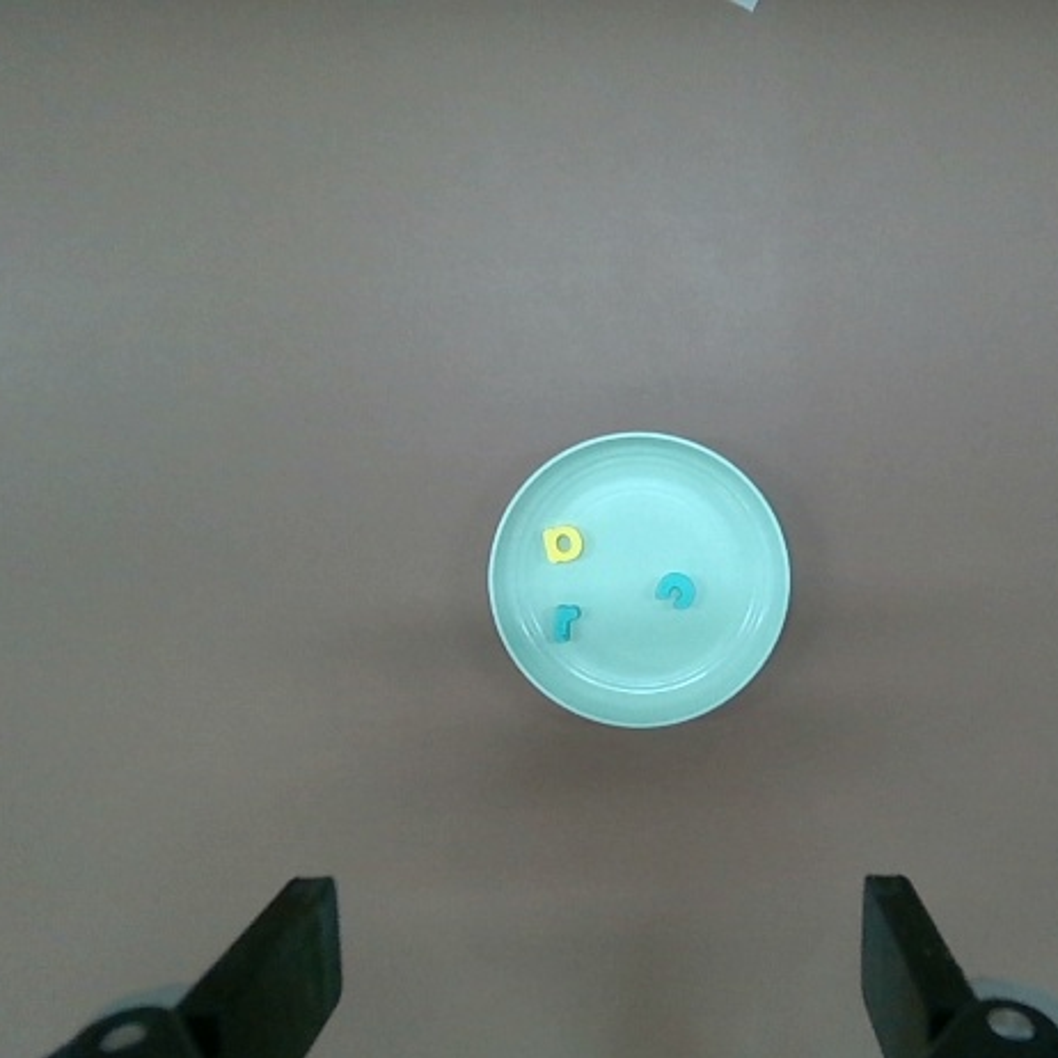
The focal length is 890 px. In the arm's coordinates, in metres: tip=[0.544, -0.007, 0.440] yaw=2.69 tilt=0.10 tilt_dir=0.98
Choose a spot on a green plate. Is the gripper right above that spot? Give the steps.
Green plate: at (640, 562)
Spot straight below the gripper: (653, 529)
Gap right in the picture ≈ -0.009 m
Gap up in the picture ≈ -0.022 m
Picture right, in the arm's axes = (cos(yaw), sin(yaw)) = (cos(2.69), sin(2.69)) = (-0.900, 0.436)
Picture up, in the arm's axes = (-sin(yaw), cos(yaw)) = (-0.436, -0.900)
Move = gap right × picture right + gap up × picture up = -0.009 × (-0.900, 0.436) + (-0.022) × (-0.436, -0.900) = (0.018, 0.016) m
Target = tip + move = (0.544, -0.007) + (0.018, 0.016) = (0.562, 0.009) m
Length of the move = √(0.018² + 0.016²) = 0.024 m
Lined up (within 0.02 m)? 0.024 ≥ 0.02, so no
